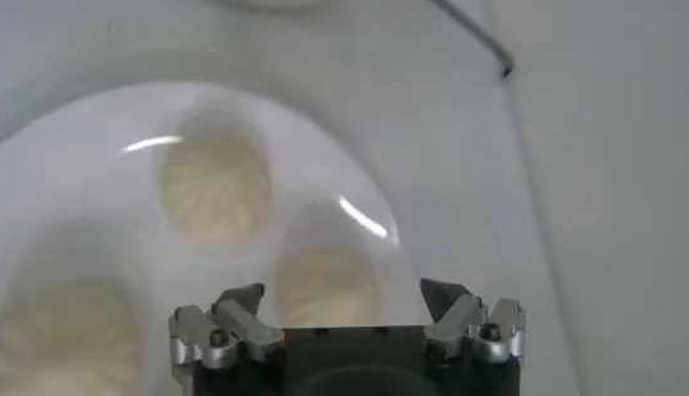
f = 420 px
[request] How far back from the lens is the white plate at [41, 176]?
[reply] About 9.8 inches.
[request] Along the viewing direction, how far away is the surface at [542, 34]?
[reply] Maybe 20.0 inches.
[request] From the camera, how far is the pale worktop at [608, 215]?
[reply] Close to 16.9 inches.
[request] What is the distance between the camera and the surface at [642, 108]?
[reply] Around 15.9 inches.
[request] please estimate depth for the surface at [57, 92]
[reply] 11.1 inches or so.
